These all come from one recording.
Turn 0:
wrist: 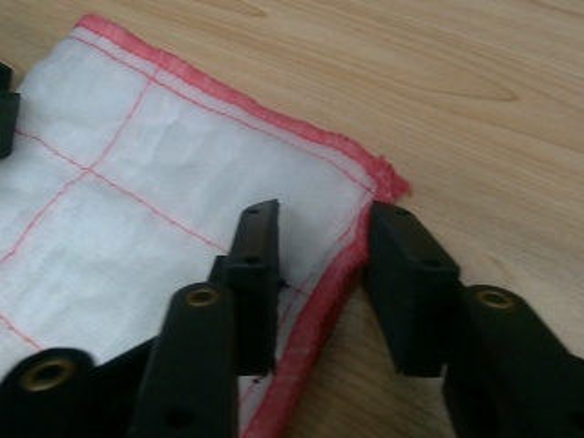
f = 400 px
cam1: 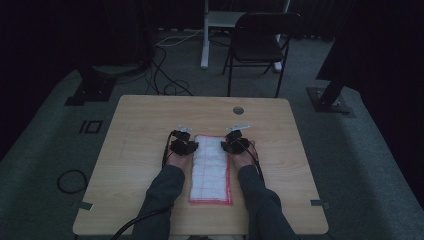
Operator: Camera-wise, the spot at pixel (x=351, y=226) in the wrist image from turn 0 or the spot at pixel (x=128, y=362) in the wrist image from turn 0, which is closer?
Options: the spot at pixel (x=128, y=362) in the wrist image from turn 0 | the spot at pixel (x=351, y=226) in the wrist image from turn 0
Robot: the spot at pixel (x=128, y=362) in the wrist image from turn 0
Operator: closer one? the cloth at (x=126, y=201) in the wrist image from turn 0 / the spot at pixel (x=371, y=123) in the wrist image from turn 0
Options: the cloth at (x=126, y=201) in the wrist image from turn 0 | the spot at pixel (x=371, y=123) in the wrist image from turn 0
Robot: the cloth at (x=126, y=201) in the wrist image from turn 0
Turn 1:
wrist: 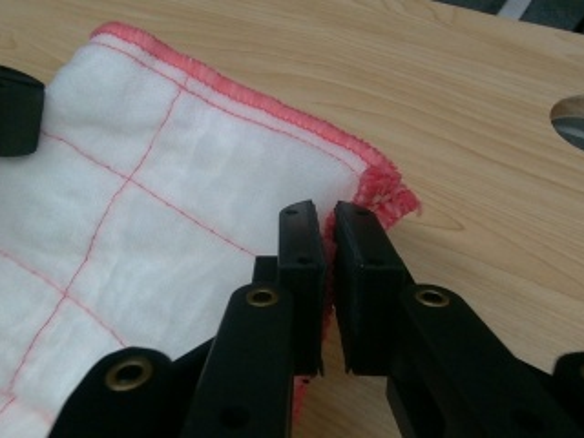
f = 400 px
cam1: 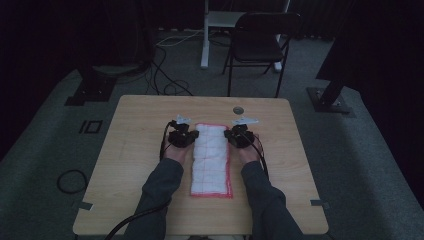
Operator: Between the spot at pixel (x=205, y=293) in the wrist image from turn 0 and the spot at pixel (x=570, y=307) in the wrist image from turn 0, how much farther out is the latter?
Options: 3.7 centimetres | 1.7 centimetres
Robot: 3.7 centimetres
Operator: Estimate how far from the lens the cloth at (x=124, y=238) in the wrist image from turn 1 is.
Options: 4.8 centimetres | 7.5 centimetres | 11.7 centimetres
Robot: 11.7 centimetres
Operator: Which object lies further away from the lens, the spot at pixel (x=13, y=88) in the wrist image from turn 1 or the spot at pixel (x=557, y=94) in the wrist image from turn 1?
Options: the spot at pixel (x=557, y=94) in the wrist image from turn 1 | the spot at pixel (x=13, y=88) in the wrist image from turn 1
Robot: the spot at pixel (x=557, y=94) in the wrist image from turn 1
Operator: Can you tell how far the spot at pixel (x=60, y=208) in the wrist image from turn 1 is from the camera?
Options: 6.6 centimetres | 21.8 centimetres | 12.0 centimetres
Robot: 12.0 centimetres
